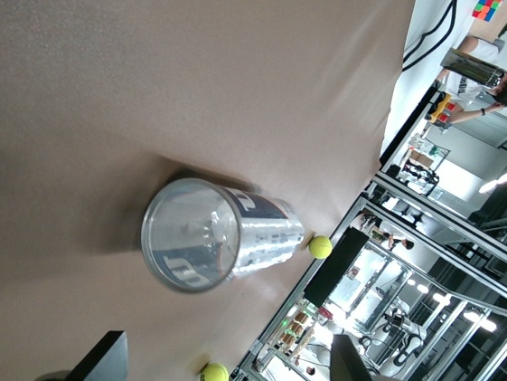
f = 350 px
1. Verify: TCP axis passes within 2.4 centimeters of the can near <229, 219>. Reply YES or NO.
NO
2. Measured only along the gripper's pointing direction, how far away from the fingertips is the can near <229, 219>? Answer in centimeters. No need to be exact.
7
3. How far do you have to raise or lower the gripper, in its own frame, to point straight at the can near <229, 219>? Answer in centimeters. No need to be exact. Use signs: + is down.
-6
